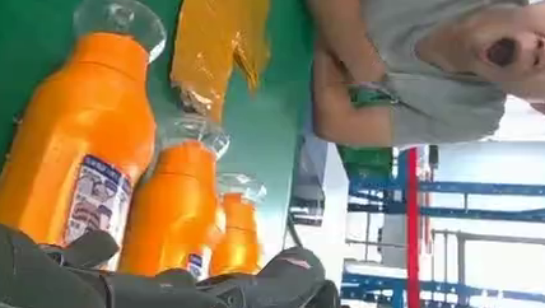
Question: Give me the range from the camera to the point at (49, 153).
Answer: 27.0 cm

Question: In this image, which is closer: the point at (171, 250) or the point at (36, 227)?
Answer: the point at (36, 227)

Question: How far from the camera would you say the point at (69, 31) is?
Answer: 34.3 cm

Question: For this image, determine the depth of the point at (35, 47).
Answer: 31.3 cm

Question: Need depth of the point at (101, 56) from the camera.
Answer: 30.9 cm

Question: What's the depth of the point at (23, 117) in this frame?
Answer: 29.1 cm

